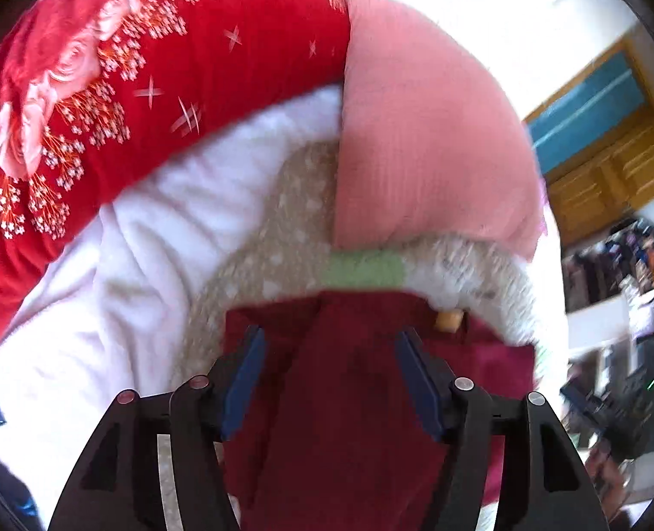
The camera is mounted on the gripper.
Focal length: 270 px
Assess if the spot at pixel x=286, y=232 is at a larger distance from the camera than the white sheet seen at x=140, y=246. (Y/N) Y
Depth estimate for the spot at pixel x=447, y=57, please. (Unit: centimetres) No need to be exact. 18 centimetres
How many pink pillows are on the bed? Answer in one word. One
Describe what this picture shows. A two-jawed black gripper reaches over a bed with a dark red cloth, a pink pillow, a patterned red blanket and white bedding, while a doorway and some clutter show at the right.
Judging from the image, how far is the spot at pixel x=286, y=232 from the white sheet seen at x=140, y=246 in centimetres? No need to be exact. 12 centimetres
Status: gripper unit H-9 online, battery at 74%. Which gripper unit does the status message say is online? Unit H-9
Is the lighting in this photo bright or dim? Bright
